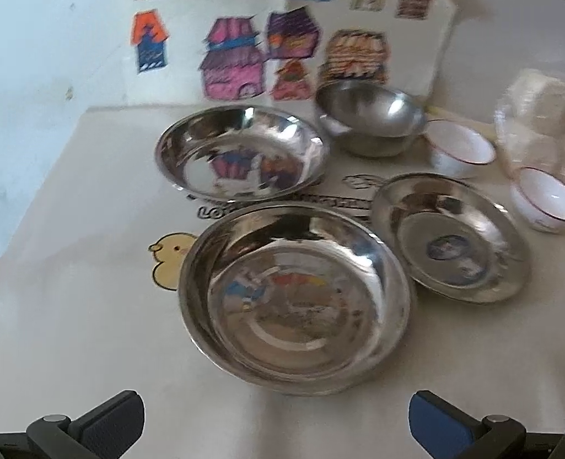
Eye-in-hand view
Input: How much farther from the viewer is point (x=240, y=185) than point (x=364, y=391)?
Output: Subtracting the depth of point (x=364, y=391) from that of point (x=240, y=185) gives 13.9 centimetres.
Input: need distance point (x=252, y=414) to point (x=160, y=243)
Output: The distance from point (x=252, y=414) to point (x=160, y=243) is 16.5 centimetres.
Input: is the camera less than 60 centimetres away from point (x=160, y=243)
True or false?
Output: true
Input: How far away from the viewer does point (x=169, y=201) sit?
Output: In camera coordinates, point (x=169, y=201) has a depth of 37.1 centimetres.
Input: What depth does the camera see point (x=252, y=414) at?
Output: The range from the camera to point (x=252, y=414) is 23.3 centimetres.
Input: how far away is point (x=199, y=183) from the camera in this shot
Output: Judging by eye, point (x=199, y=183) is 38.8 centimetres from the camera.
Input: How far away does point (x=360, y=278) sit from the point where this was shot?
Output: The distance between the lens and point (x=360, y=278) is 30.8 centimetres.
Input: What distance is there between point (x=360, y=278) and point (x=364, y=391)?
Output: The Euclidean distance from point (x=360, y=278) to point (x=364, y=391) measures 9.0 centimetres.
